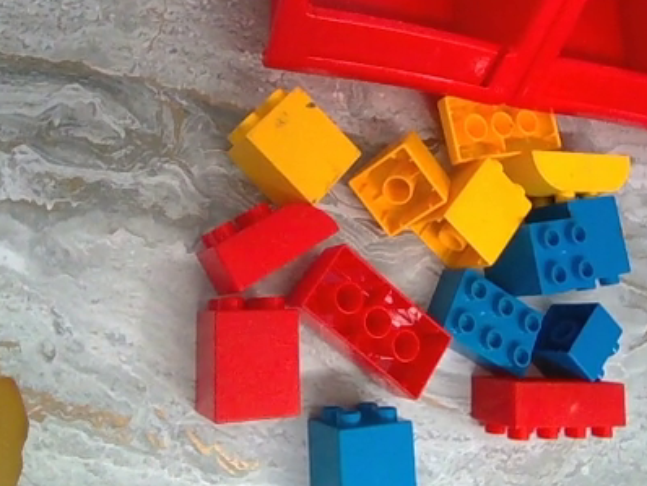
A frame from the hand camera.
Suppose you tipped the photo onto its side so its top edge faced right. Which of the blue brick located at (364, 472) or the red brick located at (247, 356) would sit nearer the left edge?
the blue brick
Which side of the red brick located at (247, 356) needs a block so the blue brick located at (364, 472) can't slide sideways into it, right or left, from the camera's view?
right
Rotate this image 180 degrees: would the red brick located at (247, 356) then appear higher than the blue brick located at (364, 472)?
no
